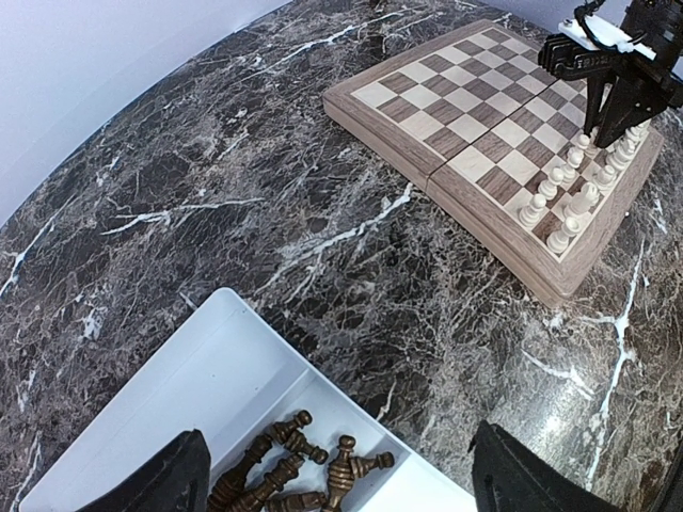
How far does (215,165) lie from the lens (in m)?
0.338

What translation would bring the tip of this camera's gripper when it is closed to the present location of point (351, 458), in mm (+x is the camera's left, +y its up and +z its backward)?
(-9, -70, -111)

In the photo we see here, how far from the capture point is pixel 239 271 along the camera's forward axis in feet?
0.929

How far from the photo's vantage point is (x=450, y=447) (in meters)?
0.211

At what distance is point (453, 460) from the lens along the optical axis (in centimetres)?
20.7

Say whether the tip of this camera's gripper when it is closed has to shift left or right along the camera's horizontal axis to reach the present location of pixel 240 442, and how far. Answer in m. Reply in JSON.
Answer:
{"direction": "left", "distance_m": 0.065}

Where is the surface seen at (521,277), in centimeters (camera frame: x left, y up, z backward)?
(-14.4, -1.6, -25.5)

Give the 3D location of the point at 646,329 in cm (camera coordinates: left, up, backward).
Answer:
(-26.6, -6.1, -22.7)

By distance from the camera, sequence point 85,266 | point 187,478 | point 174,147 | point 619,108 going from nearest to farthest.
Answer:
1. point 187,478
2. point 619,108
3. point 85,266
4. point 174,147

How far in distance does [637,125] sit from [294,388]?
36.2cm

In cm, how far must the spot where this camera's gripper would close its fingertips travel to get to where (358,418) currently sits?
14.2

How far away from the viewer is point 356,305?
26.3cm

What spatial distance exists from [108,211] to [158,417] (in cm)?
21.6

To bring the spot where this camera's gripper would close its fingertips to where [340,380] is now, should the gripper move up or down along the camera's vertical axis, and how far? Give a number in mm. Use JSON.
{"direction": "down", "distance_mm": 29}

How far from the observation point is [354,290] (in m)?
0.268

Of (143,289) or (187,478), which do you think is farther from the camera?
(143,289)

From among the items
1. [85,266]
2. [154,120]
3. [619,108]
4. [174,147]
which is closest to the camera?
[619,108]

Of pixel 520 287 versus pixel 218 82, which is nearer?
pixel 520 287

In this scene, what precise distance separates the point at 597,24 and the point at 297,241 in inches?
11.46

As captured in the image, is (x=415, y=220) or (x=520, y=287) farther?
(x=415, y=220)

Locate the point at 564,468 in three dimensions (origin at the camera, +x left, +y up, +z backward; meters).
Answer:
(-0.163, -0.149, -0.192)

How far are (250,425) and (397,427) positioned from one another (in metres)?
0.099

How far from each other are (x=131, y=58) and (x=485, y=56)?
459 mm

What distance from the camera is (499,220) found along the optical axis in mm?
256

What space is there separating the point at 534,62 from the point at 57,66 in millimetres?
586

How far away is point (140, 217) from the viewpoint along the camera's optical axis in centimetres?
31.9

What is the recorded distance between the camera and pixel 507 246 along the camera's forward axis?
0.250 metres
